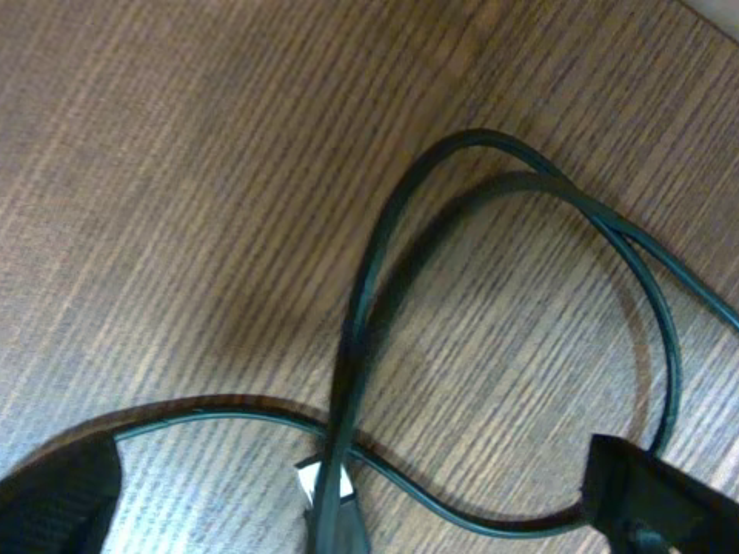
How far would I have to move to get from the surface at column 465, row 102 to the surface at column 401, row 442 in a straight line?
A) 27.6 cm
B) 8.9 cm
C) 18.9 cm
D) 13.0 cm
B
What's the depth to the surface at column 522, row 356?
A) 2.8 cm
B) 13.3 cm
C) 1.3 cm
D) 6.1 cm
B
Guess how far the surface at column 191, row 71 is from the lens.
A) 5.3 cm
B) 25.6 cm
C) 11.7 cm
C
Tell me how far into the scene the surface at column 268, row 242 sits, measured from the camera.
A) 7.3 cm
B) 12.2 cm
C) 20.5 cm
B
